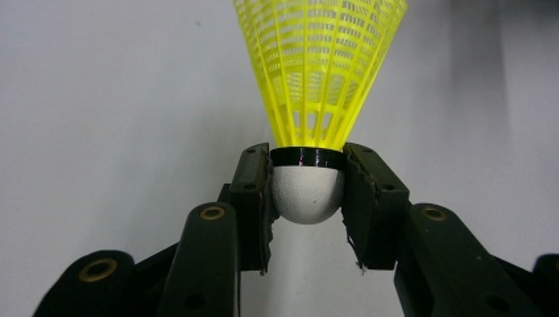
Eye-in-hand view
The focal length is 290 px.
Input: Can you estimate how far the surface at (185,24) is from the surface at (40,23)? Report lengths in inches.
Output: 4.1 inches
Input: does the surface at (197,182) sit closer to the lens than the surface at (473,28) does
Reply YES or NO.
Output: YES
Input: How far would I have to move to get from the surface at (166,48) to the surface at (473,28) in a straight line? Report lengths in inches.
Output: 9.3 inches
Input: What's the z-distance of the surface at (166,48) from the camera? Report lengths in inches.
Output: 8.0 inches
Input: How far apart, point to point, are the surface at (197,182) and the surface at (162,31)? Report lengths in inches.
Output: 4.8 inches
Input: In this image, which is closer: the surface at (40,23) or the surface at (355,285)?
Output: The surface at (355,285)
Input: Work out how far the surface at (185,24) is from the camera's viewpoint. Report lengths in inches.
Output: 8.4 inches
Input: What's the range from the camera to the surface at (162,31)? Report lengths in inches.
Output: 8.3 inches
